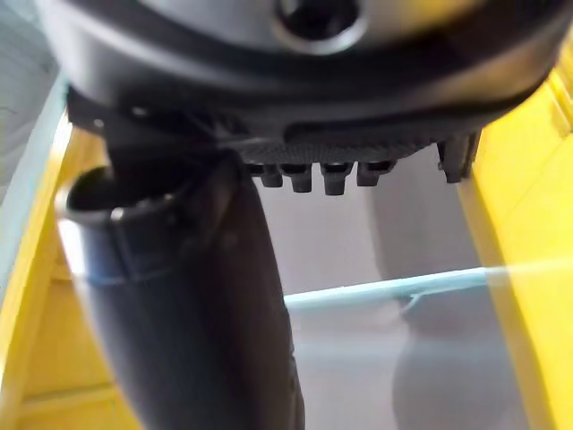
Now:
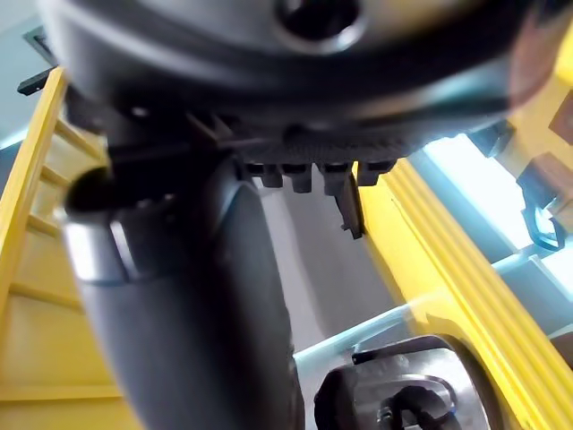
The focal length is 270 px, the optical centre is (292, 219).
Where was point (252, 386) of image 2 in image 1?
on the gripper
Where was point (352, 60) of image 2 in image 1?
on the gripper
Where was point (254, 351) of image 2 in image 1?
on the gripper
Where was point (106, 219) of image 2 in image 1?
on the gripper
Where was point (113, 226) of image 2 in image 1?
moved
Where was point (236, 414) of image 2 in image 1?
on the gripper
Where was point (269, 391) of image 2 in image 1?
on the gripper
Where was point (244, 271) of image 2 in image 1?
on the gripper
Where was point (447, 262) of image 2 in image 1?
out of view
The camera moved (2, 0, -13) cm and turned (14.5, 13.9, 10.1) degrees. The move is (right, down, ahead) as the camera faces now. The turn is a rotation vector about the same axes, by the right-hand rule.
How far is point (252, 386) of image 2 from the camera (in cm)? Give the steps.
Match in image 1: it moves with the camera, so can't triangulate
Depth by eye ~ 6.2 cm
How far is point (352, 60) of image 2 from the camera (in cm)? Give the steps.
Match in image 1: it moves with the camera, so can't triangulate
Depth by eye ~ 4.7 cm
